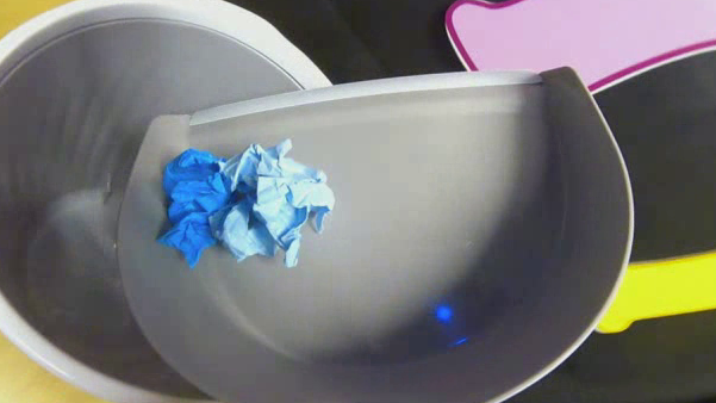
1. Looking at this photo, is the point at 201,14 or the dustpan @ 423,259 farther from where the picture was taken?
point at 201,14
2. Looking at this photo, is the point at 609,183 or the point at 381,124 farther from where the picture was taken?
point at 381,124
3. Looking at this photo, is the point at 465,305 or the point at 178,24 farther from where the picture was taken?
point at 178,24
4. Looking at this photo, is the point at 194,245 or the point at 642,22 farther from where the picture was taken?
point at 642,22
5. Find the real distance, not the image one, between the point at 201,14 and the dustpan @ 423,259. Give it in cm.
19.2
